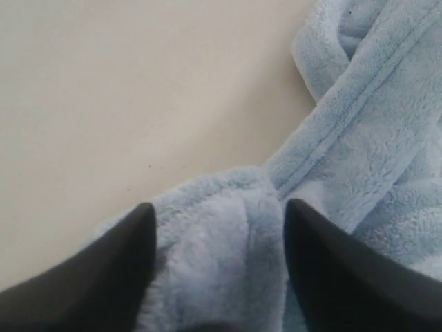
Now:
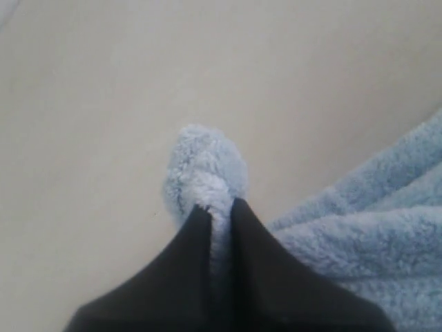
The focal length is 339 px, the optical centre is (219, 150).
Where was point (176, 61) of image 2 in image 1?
[30, 82]
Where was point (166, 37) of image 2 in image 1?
[25, 65]
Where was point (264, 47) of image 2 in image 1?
[100, 79]
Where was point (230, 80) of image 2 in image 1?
[72, 99]
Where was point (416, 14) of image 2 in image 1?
[190, 69]
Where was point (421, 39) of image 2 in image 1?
[191, 83]
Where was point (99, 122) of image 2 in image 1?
out of view
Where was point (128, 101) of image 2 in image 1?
out of view
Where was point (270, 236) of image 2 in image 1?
on the gripper
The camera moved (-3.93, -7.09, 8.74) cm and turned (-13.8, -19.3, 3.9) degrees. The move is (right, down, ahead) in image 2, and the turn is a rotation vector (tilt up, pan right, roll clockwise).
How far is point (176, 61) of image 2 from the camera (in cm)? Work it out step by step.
Match in image 1: (30, 82)
Lens distortion: small
Corrected for the turn = (30, 82) rotated by (13.8, 19.3, -3.9) degrees = (146, 14)
Shift in y = 14 - 61 = -47 px
Pixels from centre = 14 - 150 = -136 px
Depth = (focal length * move down - pixels from centre * move ahead) / shift = (339 * (-7.09) - (-136) * 8.74) / (-47) = (-2403.51 - (-1188.64)) / (-47) = -1214.87 / (-47) = 25.8 cm
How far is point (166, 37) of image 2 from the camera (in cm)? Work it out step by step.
Match in image 1: (25, 65)
Lens distortion: small
Corrected for the turn = (25, 65) rotated by (13.8, 19.3, -3.9) degrees = (139, -3)
Shift in y = -3 - 37 = -40 px
Pixels from centre = -3 - 150 = -153 px
Depth = (focal length * move down - pixels from centre * move ahead) / shift = (339 * (-7.09) - (-153) * 8.74) / (-40) = (-2403.51 - (-1337.22)) / (-40) = -1066.29 / (-40) = 26.7 cm
